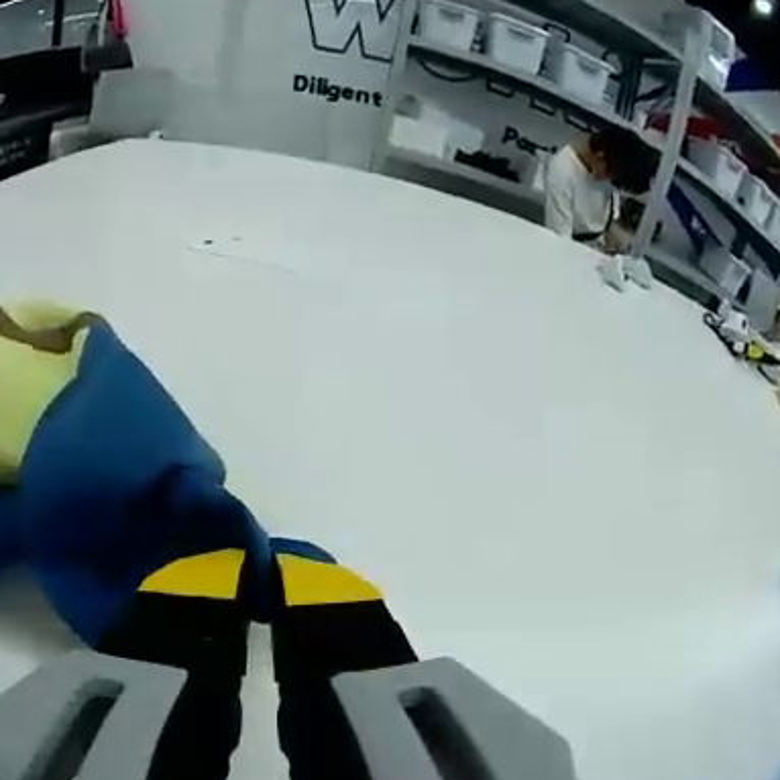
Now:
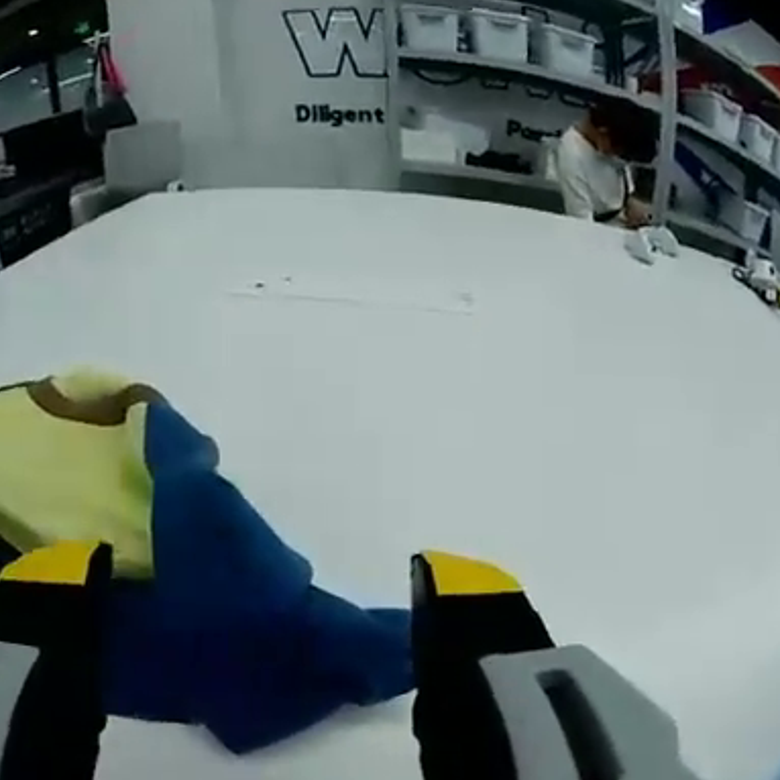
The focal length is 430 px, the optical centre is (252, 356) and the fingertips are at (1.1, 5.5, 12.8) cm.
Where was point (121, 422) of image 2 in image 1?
[66, 351]
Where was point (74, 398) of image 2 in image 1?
[23, 324]
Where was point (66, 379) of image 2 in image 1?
[18, 308]
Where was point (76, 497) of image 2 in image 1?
[4, 412]
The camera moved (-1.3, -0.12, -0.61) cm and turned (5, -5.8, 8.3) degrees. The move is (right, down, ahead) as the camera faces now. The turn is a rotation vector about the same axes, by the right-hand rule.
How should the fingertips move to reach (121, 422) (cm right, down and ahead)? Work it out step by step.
Match in image 1: (66, 351)
Lens distortion: too large to triangulate
Depth by eye ≈ 23.8 cm
Right of the camera ≈ -7.6 cm
Down from the camera ≈ 3.8 cm
Offset = (right, down, depth) - fingertips = (-7.6, 3.8, 23.8) - (1.1, 5.5, 12.8) = (-8.7, -1.7, 11.0) cm
If I closed now, would that point be between the fingertips? no
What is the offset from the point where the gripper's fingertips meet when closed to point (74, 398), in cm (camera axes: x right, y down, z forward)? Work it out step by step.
Match in image 1: (23, 324)
Lens distortion: too large to triangulate
Depth by eye ≈ 25.5 cm
Right of the camera ≈ -11.3 cm
Down from the camera ≈ 2.6 cm
Offset = (right, down, depth) - fingertips = (-11.3, 2.6, 25.5) - (1.1, 5.5, 12.8) = (-12.4, -2.9, 12.7) cm
If I closed now, would that point be between the fingertips? no
